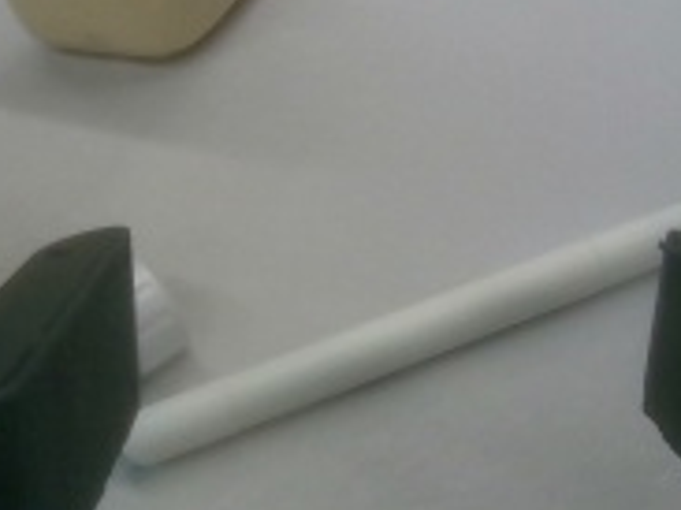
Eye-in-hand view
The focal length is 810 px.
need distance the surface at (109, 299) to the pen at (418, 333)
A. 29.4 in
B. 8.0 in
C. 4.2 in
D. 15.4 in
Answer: C
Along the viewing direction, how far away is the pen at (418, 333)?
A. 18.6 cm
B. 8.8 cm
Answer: A
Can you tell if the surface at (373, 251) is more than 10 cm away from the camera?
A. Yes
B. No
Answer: A
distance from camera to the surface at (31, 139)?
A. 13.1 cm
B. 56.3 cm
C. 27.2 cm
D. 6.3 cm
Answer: C
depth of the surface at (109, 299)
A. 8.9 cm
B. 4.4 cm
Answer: A
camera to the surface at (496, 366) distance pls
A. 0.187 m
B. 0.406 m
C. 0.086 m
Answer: A
